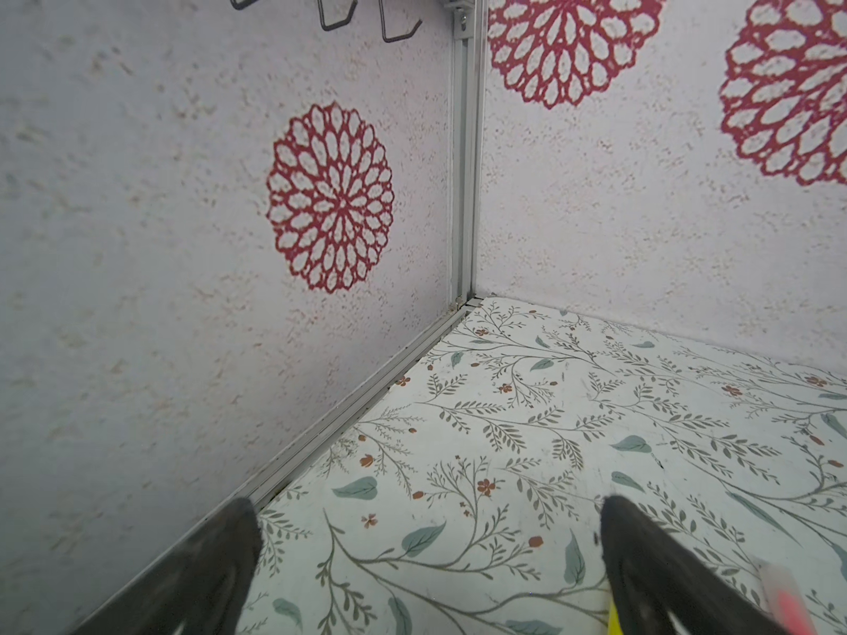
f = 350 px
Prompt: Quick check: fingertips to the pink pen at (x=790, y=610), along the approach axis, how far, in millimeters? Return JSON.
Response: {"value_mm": 42}

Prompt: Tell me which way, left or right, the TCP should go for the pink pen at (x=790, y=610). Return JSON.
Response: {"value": "right"}

